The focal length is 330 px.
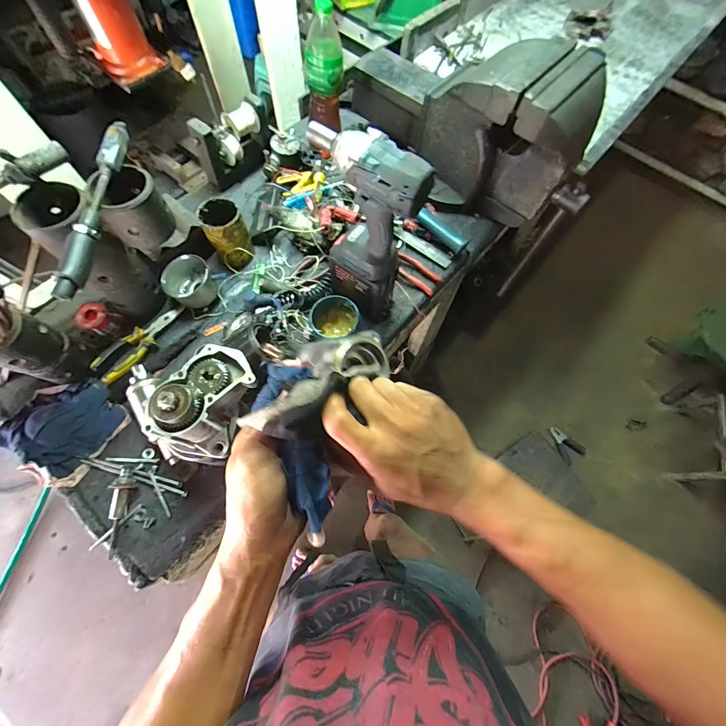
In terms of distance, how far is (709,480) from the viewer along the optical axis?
54.12 inches

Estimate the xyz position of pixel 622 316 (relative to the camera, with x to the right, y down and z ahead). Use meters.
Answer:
(1.418, -0.252, 1.792)

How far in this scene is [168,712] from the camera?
239 millimetres

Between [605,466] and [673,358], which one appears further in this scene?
[673,358]

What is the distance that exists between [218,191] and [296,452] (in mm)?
759

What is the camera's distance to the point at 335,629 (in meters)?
0.333

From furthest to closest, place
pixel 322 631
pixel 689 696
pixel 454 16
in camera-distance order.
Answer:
pixel 454 16
pixel 322 631
pixel 689 696

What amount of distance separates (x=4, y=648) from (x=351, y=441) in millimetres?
1783

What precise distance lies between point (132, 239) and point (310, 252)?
0.313m

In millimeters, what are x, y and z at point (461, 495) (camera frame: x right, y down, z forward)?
(78, 105, 260)

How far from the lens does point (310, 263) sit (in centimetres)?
69.3

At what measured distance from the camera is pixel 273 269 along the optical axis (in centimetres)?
69.6

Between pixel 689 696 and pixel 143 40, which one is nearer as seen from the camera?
pixel 689 696

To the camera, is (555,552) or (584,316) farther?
(584,316)

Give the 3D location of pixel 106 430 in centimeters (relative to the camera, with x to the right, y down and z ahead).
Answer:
(-44.9, 11.8, 57.3)

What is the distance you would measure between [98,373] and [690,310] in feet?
7.222

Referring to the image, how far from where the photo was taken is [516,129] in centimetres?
55.8

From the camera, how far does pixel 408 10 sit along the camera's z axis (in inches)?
43.04

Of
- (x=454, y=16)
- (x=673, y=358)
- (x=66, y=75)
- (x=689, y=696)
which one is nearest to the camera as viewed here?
(x=689, y=696)

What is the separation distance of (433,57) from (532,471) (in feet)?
4.087

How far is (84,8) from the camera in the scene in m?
0.639

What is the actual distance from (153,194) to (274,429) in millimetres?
434

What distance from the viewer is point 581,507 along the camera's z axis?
876mm
